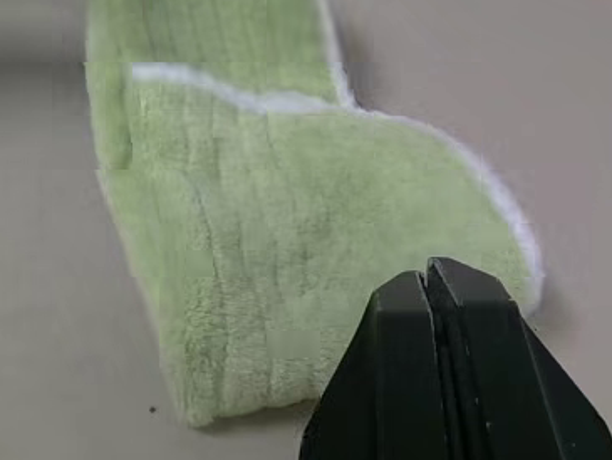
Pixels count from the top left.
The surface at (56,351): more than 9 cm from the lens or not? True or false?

True

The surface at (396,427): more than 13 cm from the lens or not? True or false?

False

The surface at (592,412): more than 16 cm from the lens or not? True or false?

False

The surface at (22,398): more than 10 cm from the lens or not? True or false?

True

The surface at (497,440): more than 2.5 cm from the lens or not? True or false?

True

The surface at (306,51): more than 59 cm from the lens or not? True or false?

False

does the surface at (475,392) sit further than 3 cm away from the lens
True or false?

True

